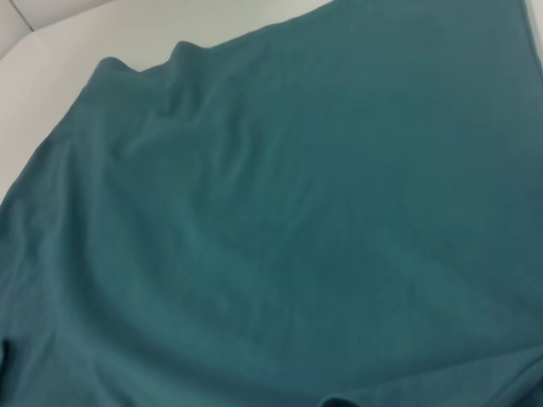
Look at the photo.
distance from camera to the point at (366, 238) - 31.0 cm.
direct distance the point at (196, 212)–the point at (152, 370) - 13.1 cm.
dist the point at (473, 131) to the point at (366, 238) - 10.5 cm.
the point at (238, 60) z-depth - 54.8 cm.
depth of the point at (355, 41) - 47.9 cm.
